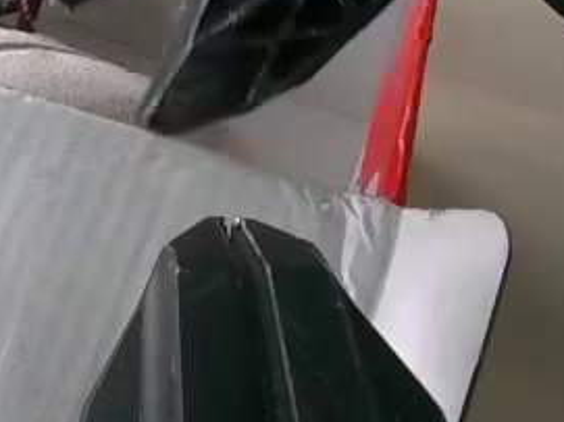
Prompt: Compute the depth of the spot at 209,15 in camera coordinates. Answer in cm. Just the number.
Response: 12.4

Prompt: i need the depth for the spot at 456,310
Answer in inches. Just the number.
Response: 4.0

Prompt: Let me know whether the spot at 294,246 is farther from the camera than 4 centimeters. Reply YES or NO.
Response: YES

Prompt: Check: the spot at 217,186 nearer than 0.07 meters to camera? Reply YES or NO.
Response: NO

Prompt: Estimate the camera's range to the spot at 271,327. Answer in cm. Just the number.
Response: 7.1

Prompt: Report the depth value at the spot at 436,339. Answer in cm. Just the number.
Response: 9.9

